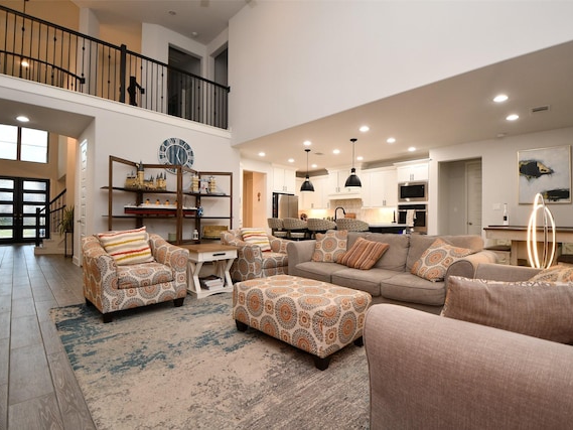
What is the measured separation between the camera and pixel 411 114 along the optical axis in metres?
4.30

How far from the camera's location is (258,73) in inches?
228

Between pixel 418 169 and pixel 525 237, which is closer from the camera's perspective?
pixel 525 237

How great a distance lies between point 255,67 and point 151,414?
590 cm

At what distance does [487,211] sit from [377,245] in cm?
357

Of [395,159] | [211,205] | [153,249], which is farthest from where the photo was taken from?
[395,159]

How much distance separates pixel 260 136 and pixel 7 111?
12.8 feet

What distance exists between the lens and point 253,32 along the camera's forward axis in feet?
19.5

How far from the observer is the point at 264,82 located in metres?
5.61

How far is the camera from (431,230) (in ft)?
20.4

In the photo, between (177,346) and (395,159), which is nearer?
(177,346)

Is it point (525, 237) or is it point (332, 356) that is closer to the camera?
point (332, 356)

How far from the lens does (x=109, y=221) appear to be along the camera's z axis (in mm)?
4497

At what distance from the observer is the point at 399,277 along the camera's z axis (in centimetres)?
280

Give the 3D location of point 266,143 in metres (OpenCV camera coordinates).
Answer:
(-0.41, -1.49, 6.14)

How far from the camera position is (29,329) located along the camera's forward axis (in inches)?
98.6

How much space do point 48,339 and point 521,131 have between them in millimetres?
6861

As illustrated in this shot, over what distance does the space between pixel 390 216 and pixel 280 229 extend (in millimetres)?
3200

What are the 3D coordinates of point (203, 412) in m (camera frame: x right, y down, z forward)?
(-0.41, 0.98, 1.47)

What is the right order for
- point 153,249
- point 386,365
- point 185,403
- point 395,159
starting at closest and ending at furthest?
point 386,365
point 185,403
point 153,249
point 395,159

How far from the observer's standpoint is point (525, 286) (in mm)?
968

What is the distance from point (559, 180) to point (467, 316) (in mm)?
5412

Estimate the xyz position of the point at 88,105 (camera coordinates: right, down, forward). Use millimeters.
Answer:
(-3150, -1746, 4750)
